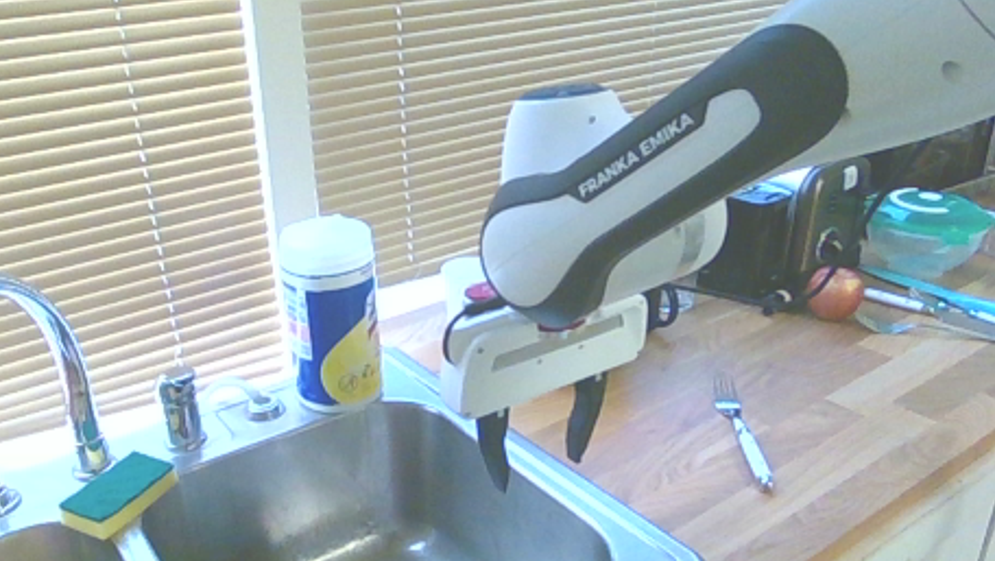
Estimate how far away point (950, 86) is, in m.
0.393
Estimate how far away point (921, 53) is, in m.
0.389
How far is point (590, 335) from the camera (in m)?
0.742
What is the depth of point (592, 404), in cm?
78.2
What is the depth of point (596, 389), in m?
0.778
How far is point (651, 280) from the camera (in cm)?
57.4
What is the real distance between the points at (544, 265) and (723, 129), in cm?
13.6
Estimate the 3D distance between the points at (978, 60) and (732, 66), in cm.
10.1
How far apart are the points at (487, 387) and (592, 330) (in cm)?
11.2
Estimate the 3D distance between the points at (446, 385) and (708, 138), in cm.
32.3
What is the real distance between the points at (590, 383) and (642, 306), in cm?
8.2
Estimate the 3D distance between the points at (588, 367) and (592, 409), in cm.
5.4
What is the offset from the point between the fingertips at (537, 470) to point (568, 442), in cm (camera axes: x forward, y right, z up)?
1.8, 3.2, 2.3
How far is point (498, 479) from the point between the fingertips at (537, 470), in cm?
5.1
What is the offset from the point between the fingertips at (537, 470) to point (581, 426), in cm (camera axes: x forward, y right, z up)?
-0.5, 3.9, 4.1
